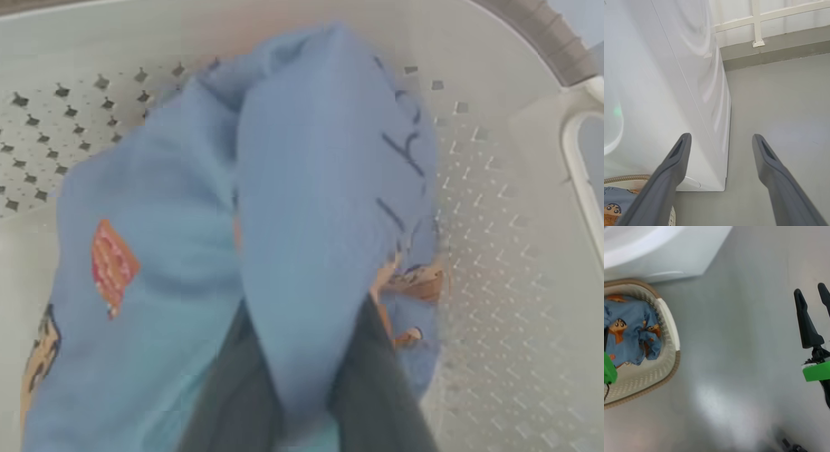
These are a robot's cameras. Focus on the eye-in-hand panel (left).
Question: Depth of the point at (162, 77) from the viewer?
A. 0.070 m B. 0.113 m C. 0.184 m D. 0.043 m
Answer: C.

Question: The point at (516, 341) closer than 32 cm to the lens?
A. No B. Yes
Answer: B.

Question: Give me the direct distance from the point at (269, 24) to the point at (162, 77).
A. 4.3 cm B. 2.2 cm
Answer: A.

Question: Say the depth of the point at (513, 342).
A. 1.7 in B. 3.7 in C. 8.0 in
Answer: C.

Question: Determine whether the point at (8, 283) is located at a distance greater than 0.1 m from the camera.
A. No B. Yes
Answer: B.

